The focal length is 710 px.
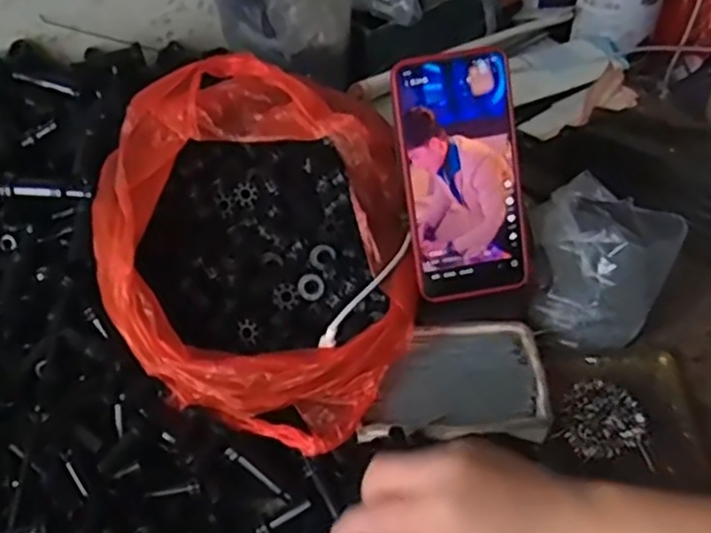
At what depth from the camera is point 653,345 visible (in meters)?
0.525

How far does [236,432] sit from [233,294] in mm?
97

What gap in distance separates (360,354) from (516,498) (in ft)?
0.480

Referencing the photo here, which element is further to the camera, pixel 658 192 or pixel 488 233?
pixel 658 192

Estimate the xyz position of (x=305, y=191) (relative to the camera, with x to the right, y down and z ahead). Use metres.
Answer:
(-0.038, -0.056, 0.531)

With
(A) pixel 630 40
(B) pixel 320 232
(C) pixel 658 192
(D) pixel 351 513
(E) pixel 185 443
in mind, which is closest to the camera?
(D) pixel 351 513

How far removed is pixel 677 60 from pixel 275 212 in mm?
553

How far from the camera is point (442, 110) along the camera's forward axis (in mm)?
468

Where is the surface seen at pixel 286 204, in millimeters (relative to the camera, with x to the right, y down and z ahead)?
(-52, -47, 532)

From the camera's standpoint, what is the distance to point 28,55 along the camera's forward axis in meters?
0.636

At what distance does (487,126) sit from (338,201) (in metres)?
0.118

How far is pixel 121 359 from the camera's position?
47.5 centimetres

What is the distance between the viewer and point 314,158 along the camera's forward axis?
1.799 ft

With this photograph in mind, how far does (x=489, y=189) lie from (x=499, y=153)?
25mm

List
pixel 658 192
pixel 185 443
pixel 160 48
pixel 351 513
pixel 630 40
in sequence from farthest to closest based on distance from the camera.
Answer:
pixel 630 40
pixel 160 48
pixel 658 192
pixel 185 443
pixel 351 513

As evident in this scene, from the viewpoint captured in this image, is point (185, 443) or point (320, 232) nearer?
point (185, 443)

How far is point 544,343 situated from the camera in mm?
540

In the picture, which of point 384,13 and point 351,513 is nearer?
point 351,513

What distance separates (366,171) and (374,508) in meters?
0.230

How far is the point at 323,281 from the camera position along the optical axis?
19.52 inches

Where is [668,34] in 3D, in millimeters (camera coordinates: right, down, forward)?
(349, -260, 806)

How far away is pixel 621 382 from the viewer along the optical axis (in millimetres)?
510

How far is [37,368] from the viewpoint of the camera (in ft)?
1.517
